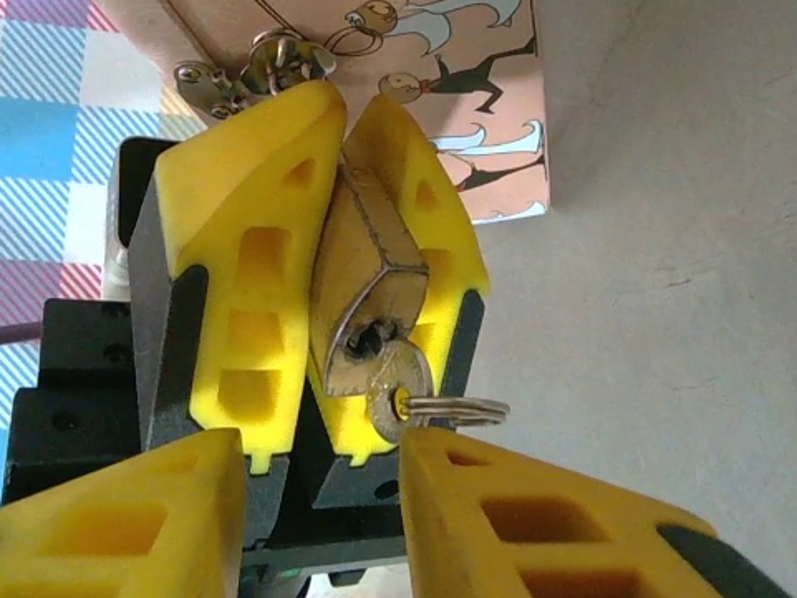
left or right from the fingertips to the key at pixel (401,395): right
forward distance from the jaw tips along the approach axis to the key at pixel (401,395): 12 mm
